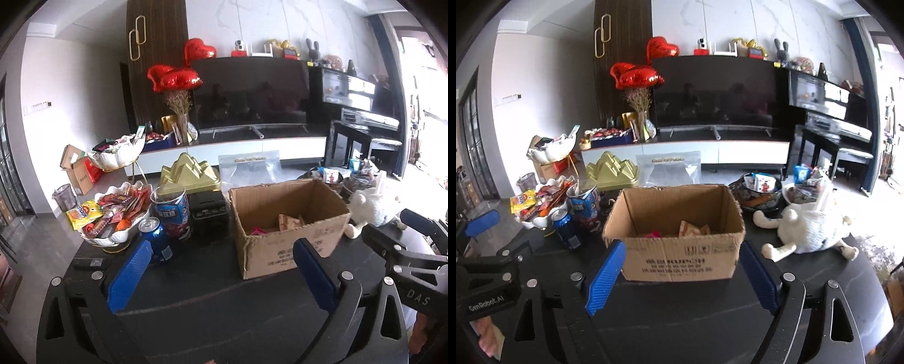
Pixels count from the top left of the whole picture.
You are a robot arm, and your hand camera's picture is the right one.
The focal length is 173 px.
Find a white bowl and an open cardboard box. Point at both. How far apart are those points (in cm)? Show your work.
White bowl: pixel (537, 221), depth ≈ 36.0 cm
Open cardboard box: pixel (680, 257), depth ≈ 28.0 cm
Offset across the image ≈ 41.2 cm
Depth offset = 36.0 − 28.0 = 8.0 cm
Distance = √(offset across the image² + depth offset²) = √(41.2² + 8.0²) = 42.0 cm
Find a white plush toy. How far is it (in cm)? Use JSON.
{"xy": [811, 232], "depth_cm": 31.7}
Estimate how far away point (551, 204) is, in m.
0.43
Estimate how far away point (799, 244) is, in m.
0.34
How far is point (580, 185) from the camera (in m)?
0.50
